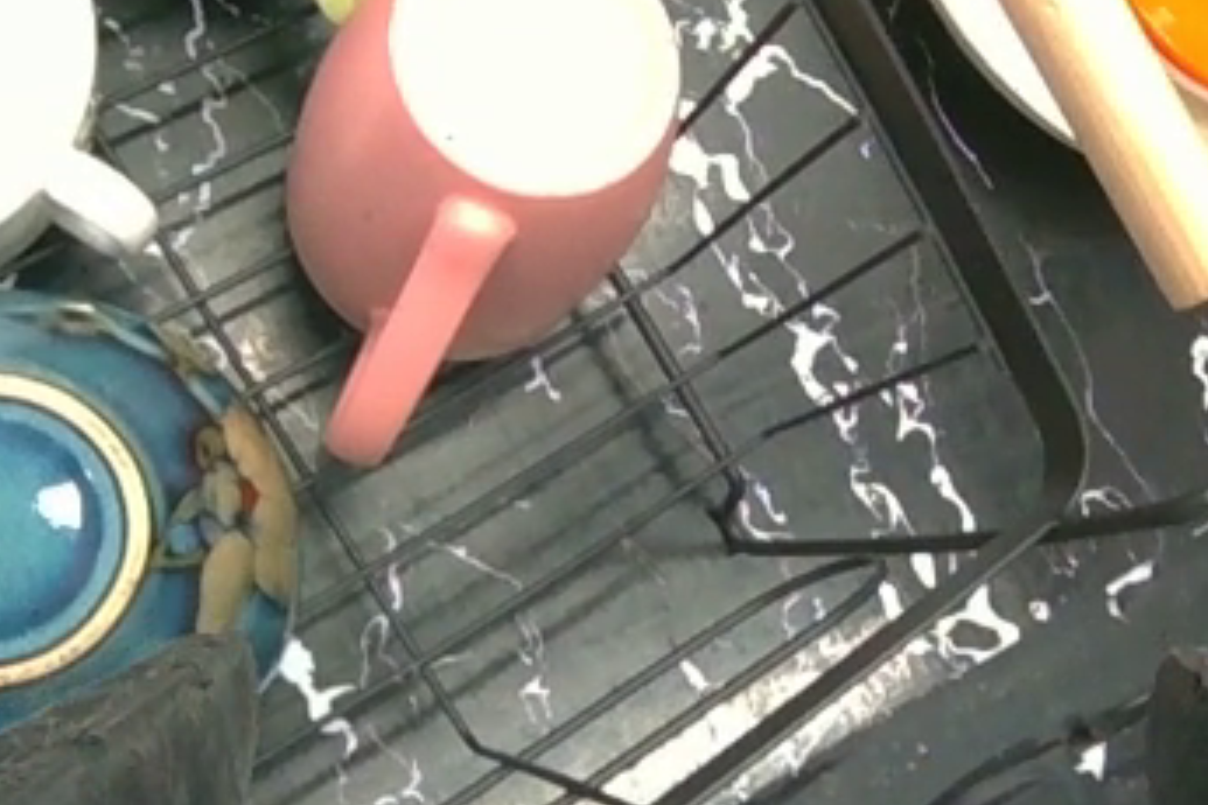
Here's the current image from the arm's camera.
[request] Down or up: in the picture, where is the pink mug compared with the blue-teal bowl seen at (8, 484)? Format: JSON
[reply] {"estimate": "up"}
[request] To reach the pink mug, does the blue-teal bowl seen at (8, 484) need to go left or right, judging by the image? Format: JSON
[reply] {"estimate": "right"}
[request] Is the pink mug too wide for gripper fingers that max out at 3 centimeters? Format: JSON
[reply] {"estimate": true}
